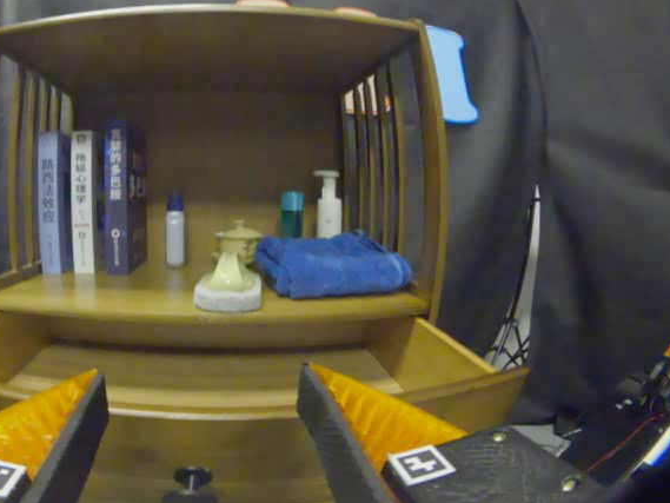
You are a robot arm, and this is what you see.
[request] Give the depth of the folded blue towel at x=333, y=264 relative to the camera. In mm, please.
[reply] Relative to the camera, the folded blue towel at x=333, y=264 sits at a depth of 465 mm.
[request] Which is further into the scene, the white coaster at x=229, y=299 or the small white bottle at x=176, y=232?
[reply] Of the white coaster at x=229, y=299 and the small white bottle at x=176, y=232, the one with the larger depth is the small white bottle.
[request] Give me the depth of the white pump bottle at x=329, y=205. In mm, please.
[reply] In this image, the depth of the white pump bottle at x=329, y=205 is roughly 670 mm.
